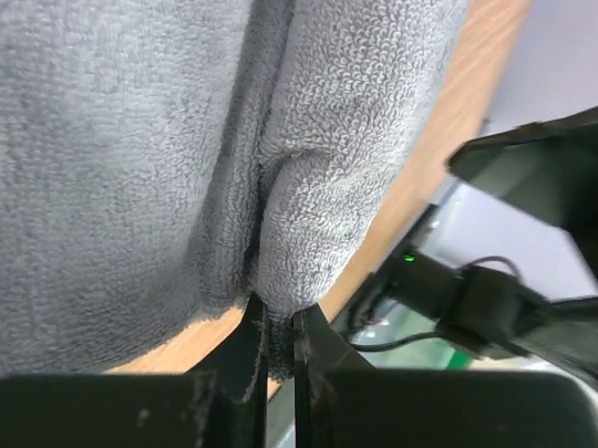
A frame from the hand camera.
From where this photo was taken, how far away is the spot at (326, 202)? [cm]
approx. 11.9 centimetres
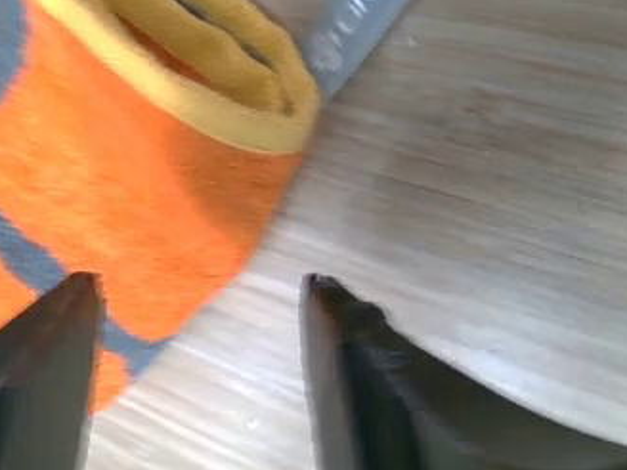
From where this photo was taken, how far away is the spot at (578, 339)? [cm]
approx. 15.0 centimetres
